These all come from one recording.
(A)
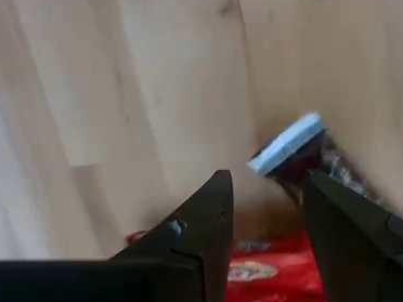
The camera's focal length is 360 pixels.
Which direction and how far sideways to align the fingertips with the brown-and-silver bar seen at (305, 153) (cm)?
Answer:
right: 1.1
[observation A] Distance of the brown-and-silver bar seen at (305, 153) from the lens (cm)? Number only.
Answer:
12.2
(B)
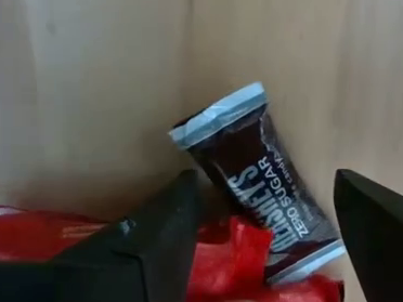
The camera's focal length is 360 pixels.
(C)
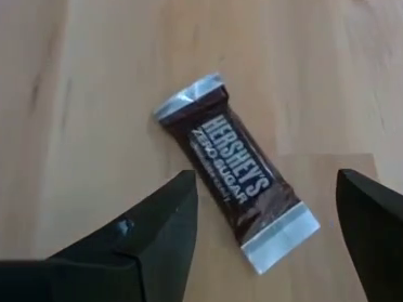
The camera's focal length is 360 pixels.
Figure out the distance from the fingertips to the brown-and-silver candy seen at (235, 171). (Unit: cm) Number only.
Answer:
3.1
